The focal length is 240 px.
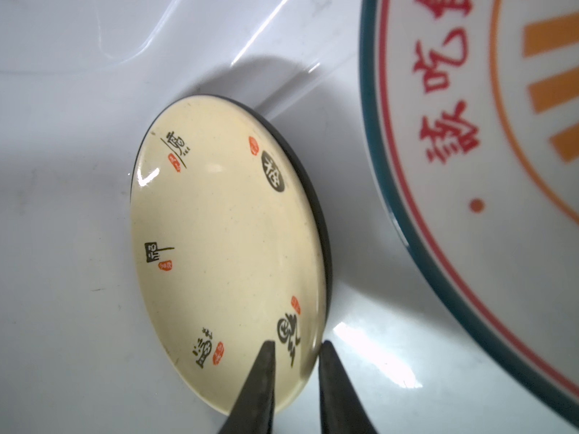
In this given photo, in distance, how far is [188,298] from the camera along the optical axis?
0.524 ft

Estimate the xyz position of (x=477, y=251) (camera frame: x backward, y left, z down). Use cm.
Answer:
(-6.2, -4.9, 0.8)

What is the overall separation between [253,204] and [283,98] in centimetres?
4.9

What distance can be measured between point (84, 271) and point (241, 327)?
0.388 feet

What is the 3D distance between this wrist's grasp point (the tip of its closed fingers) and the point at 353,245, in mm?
47

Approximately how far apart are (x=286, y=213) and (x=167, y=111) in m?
0.083

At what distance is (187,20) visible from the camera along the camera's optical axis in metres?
0.104

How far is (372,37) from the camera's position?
0.205 feet

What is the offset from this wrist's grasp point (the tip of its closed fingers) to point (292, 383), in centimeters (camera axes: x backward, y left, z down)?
(-0.5, 0.0, 1.4)

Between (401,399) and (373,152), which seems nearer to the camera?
(373,152)

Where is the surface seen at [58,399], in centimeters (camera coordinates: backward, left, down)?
(-14.7, 13.3, 9.9)

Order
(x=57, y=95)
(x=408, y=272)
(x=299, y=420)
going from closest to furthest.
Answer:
(x=408, y=272) → (x=57, y=95) → (x=299, y=420)

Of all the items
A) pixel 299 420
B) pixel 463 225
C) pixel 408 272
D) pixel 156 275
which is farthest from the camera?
pixel 156 275

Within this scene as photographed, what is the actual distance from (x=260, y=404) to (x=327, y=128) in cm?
9.4

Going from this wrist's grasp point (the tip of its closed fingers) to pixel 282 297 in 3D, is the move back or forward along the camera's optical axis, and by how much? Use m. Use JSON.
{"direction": "forward", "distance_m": 0.020}

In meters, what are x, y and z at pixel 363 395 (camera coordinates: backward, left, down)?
(-0.119, -0.036, 0.081)

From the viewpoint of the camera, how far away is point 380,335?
0.109 metres

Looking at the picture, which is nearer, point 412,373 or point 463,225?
point 463,225

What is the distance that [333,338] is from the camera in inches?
4.84

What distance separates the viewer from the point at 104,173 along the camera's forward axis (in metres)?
0.180

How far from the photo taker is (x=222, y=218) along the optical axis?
5.38 inches

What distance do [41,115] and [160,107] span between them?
0.178 feet

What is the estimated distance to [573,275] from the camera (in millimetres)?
55

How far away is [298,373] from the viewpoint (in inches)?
3.90

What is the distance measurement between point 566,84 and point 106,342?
242 mm

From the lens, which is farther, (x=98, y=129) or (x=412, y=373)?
(x=98, y=129)

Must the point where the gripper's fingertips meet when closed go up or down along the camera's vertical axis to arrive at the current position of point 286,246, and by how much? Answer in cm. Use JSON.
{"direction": "up", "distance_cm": 3.7}
